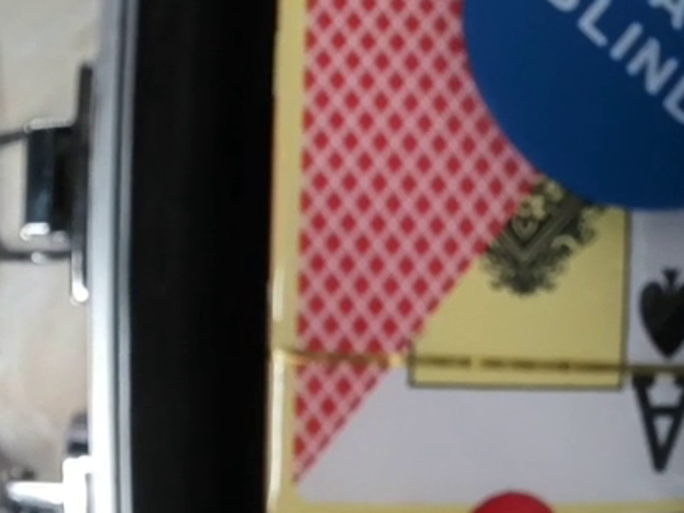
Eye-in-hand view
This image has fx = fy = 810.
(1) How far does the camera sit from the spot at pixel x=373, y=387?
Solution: approx. 102 millimeters
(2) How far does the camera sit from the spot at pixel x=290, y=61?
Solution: approx. 103 millimeters
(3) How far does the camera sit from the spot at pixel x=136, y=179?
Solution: approx. 95 millimeters
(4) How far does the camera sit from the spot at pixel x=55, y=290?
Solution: approx. 124 millimeters
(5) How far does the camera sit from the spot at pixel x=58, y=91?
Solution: approx. 125 millimeters
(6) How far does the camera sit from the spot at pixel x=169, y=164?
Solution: approx. 90 millimeters
